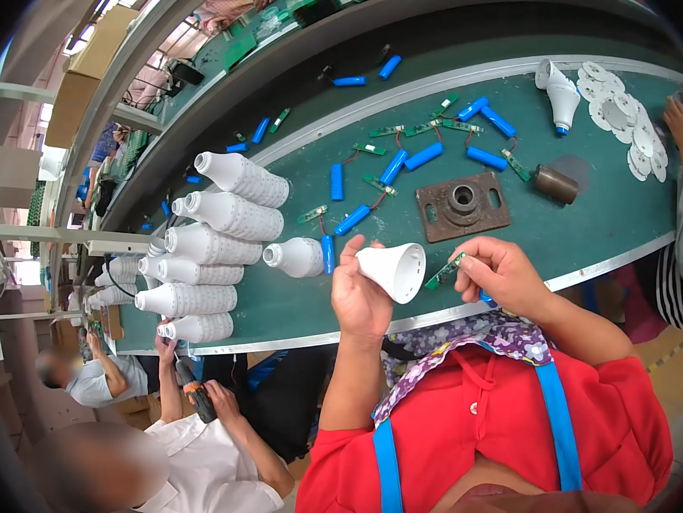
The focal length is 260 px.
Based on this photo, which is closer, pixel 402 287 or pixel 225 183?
pixel 402 287

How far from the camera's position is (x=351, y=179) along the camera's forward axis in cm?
44.6

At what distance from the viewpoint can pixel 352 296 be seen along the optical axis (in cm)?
28.2

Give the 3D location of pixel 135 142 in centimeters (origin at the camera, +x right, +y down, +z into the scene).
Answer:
(-94.8, -53.9, 84.1)

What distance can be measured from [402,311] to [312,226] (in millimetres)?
217

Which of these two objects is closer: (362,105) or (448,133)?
(448,133)

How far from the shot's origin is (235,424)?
0.561 metres

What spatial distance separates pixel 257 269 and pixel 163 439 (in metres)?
0.592

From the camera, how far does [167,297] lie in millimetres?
383

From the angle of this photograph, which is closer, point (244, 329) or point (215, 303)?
point (215, 303)

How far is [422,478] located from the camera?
0.147 meters

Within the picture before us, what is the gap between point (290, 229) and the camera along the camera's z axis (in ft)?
1.615

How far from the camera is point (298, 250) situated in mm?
400

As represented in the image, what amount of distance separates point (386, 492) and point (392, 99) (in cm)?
56.0

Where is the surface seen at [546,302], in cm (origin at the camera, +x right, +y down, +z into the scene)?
(20.8, 4.4, 20.3)

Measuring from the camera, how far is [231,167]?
1.168 feet

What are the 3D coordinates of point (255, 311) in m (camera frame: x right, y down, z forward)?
(-0.178, 0.112, 0.514)

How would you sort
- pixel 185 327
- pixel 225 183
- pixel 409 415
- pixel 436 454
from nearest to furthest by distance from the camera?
1. pixel 436 454
2. pixel 409 415
3. pixel 225 183
4. pixel 185 327

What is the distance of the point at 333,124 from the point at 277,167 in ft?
0.477

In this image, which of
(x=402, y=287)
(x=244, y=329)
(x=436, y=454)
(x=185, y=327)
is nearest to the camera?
(x=436, y=454)

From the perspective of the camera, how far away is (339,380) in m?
0.306

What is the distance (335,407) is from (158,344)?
1.988 feet

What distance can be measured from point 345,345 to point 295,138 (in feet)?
1.339
